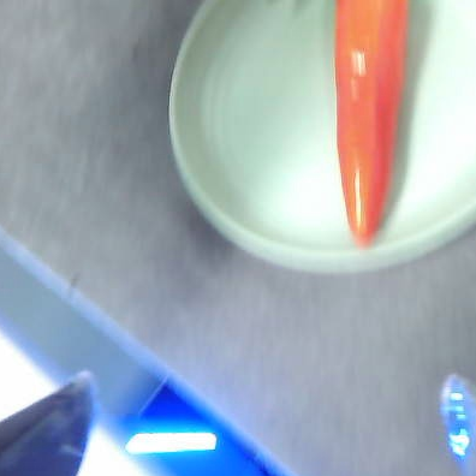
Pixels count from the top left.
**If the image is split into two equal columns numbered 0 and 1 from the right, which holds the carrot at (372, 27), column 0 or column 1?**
column 0

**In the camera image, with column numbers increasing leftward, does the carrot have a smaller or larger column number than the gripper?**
smaller

